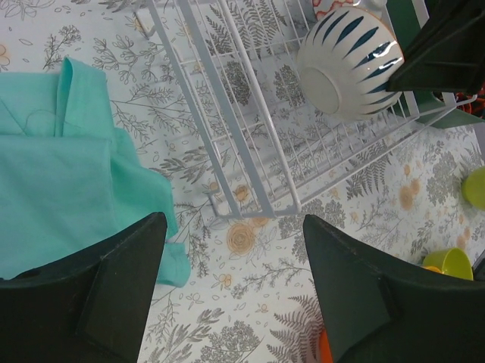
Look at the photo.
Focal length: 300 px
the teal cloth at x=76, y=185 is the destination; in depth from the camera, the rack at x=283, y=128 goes closer
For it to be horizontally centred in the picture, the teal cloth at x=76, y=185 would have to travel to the right.
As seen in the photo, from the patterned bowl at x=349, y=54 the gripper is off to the left.
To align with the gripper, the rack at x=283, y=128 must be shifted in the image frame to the left.
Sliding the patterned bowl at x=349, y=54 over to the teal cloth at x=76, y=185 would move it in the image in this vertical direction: down.
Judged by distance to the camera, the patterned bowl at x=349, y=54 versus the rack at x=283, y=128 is closer.
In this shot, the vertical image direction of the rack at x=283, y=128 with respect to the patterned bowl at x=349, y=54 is down.
